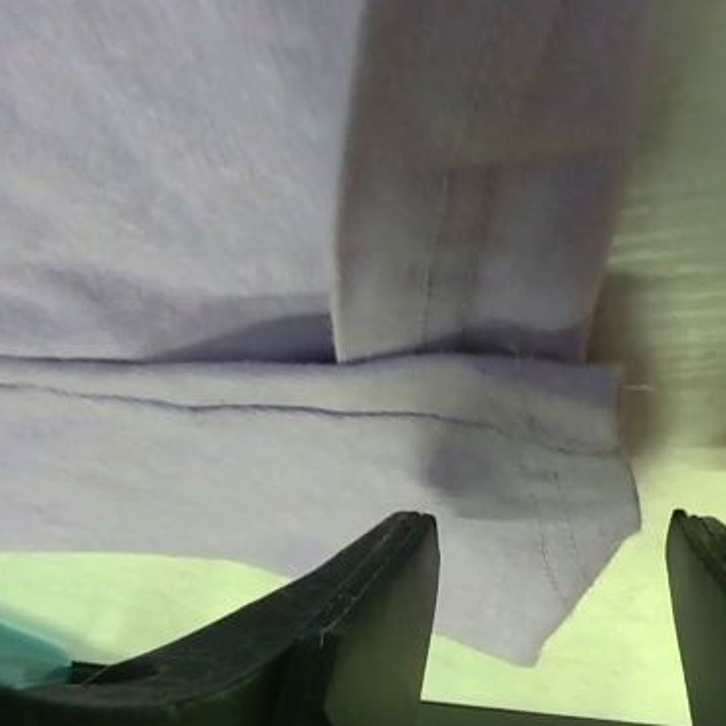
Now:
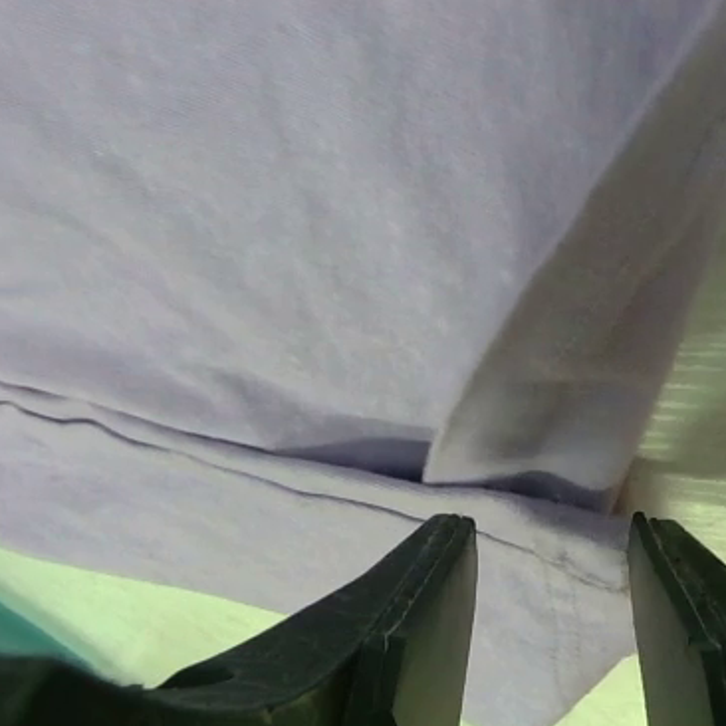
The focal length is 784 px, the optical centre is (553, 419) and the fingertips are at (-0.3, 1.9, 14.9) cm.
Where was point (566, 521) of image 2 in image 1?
[528, 378]
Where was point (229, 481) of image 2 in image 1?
[105, 411]
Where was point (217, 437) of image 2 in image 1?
[69, 356]
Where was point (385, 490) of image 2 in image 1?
[295, 383]
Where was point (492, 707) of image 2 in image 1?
[483, 621]
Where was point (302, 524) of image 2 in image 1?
[211, 449]
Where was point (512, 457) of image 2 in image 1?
[441, 302]
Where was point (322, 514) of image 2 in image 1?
[229, 431]
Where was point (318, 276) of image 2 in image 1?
[117, 84]
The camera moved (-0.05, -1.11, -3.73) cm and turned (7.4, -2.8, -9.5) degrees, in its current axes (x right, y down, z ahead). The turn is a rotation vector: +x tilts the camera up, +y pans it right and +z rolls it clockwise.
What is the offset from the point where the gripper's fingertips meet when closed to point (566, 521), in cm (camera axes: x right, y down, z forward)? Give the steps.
In image 1: (528, 378)
Lens distortion: small
With the camera's turn undone = (528, 378) rotated by (-7.4, 2.8, 9.5) degrees = (565, 479)
Shift in y = 479 - 521 = -42 px
Pixels from centre = 479 - 419 = 60 px
Depth = (focal length * move down - pixels from centre * move ahead) / shift = (784 * (-1.11) - 60 * (-3.73)) / (-42) = (-870.24 - (-223.8)) / (-42) = -646.44 / (-42) = 15.4 cm
Right of the camera = (x - centre x) * depth / focal length = (566 - 553) * 15.4 / 784 = 0.3 cm
Down from the camera = (y - centre y) * depth / focal length = (521 - 419) * 15.4 / 784 = 2.0 cm
From the fingertips = (right, down, depth) - fingertips = (0.3, 2.0, 15.4) - (-0.3, 1.9, 14.9) = (0.6, 0.1, 0.5) cm
Between the fingers? yes
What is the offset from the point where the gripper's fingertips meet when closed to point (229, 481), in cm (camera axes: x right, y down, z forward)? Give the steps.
In image 1: (105, 411)
Lens distortion: small
With the camera's turn undone = (105, 411) rotated by (-7.4, 2.8, 9.5) degrees = (153, 442)
Shift in x = 153 - 229 = -76 px
Pixels from centre = 153 - 553 = -400 px
Depth = (focal length * move right - pixels from centre * move ahead) / shift = (784 * (-0.05) - (-400) * (-3.73)) / (-76) = (-39.2 - 1492) / (-76) = -1531.2 / (-76) = 20.1 cm
Right of the camera = (x - centre x) * depth / focal length = (229 - 553) * 20.1 / 784 = -8.3 cm
Down from the camera = (y - centre y) * depth / focal length = (481 - 419) * 20.1 / 784 = 1.6 cm
From the fingertips = (right, down, depth) - fingertips = (-8.3, 1.6, 20.1) - (-0.3, 1.9, 14.9) = (-8.0, -0.3, 5.2) cm
Between the fingers? no
